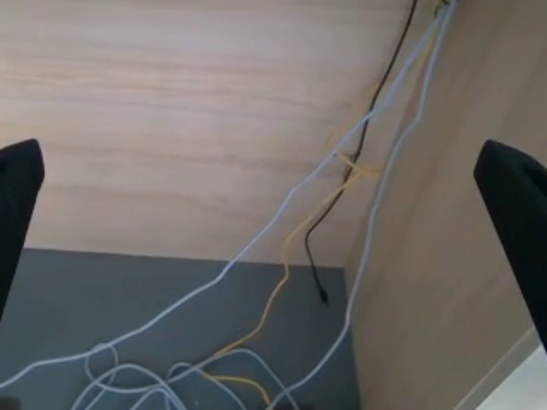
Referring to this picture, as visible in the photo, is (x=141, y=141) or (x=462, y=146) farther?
(x=141, y=141)

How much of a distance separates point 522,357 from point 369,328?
0.483m

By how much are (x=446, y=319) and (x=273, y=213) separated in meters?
0.456

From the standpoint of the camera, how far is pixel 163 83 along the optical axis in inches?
35.71

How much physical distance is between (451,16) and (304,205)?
0.465m

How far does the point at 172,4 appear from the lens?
80.3 centimetres

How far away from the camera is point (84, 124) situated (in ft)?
3.164

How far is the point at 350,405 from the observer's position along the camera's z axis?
1.126 meters

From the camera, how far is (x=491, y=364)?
0.686 meters

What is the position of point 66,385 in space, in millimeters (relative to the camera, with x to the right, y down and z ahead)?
(-394, 342, 1049)

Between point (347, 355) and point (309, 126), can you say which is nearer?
point (309, 126)

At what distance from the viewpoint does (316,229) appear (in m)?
1.193

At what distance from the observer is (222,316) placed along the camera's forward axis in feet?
3.869

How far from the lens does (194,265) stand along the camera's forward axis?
123.9 cm

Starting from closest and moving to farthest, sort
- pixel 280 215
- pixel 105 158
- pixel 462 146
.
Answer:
pixel 462 146 → pixel 105 158 → pixel 280 215

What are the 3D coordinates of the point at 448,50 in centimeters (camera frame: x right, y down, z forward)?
(24.7, -22.0, 81.8)

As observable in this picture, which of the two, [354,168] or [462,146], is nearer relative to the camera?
[462,146]

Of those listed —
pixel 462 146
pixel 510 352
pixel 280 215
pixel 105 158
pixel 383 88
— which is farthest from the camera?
pixel 280 215

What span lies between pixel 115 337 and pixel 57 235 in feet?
0.851

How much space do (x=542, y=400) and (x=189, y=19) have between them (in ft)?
2.232

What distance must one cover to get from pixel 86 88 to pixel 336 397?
748mm

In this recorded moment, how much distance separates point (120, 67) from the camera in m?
0.879

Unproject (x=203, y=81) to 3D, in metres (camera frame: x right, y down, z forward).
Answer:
(-0.116, -0.201, 0.909)
